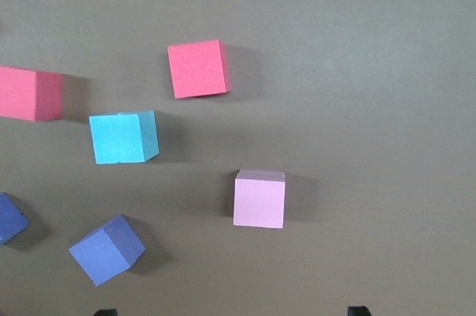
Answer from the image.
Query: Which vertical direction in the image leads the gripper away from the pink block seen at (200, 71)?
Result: Down.
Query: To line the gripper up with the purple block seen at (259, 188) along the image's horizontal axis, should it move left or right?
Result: Right.
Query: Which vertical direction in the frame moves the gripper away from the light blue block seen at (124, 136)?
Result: Down.
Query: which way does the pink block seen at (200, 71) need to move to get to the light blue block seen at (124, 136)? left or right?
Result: Left.
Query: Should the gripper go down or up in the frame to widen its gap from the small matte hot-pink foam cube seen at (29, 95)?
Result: Down.
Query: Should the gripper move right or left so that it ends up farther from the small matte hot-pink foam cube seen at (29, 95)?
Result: Right.
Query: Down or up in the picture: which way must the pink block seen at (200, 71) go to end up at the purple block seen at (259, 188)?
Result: Down.
